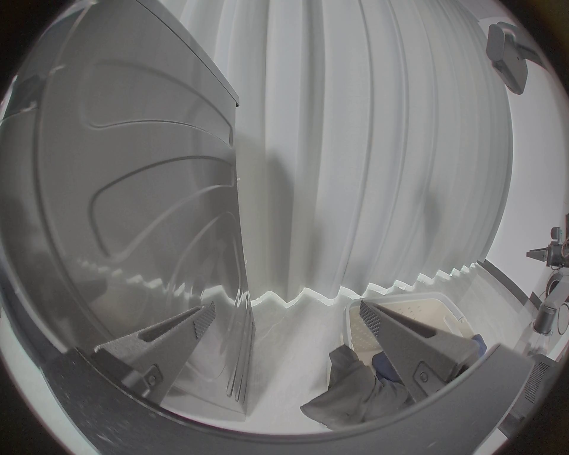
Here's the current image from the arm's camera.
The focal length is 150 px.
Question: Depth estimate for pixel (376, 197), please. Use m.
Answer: 0.580 m

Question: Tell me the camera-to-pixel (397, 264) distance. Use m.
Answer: 0.700 m

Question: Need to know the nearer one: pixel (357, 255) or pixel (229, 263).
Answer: Pixel (229, 263)

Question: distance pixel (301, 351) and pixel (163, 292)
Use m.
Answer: 0.634 m

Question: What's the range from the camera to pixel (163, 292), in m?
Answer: 0.110 m

